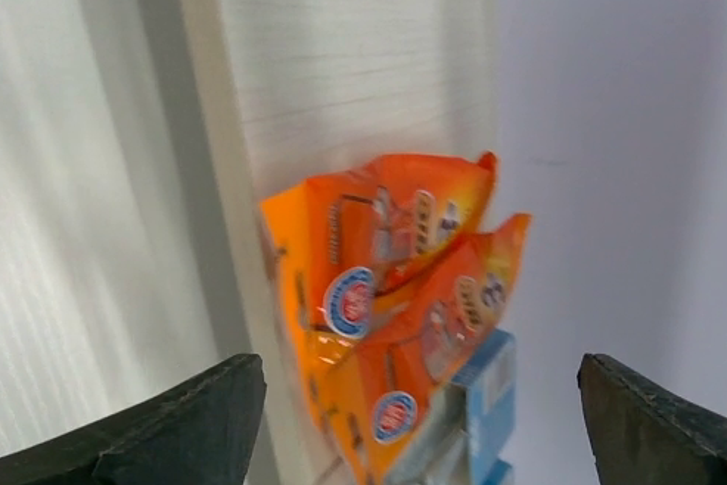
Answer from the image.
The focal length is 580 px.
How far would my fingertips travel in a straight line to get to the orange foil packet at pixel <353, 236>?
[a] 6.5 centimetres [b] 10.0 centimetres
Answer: a
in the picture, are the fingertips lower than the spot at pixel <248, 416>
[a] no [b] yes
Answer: a
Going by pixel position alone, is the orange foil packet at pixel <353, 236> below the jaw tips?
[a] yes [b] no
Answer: b
